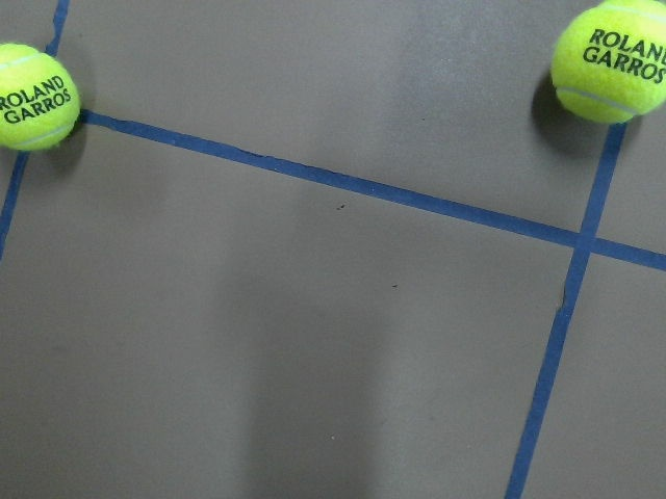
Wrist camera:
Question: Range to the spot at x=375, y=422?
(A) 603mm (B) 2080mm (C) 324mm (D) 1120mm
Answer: C

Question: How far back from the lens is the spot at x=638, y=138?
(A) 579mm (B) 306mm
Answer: B

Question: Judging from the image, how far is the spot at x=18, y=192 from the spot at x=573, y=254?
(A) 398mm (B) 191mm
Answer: A

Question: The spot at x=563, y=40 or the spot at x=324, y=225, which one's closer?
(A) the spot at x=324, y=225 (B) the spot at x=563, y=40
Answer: B

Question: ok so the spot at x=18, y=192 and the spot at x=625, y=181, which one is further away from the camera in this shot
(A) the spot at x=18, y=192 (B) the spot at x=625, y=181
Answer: A

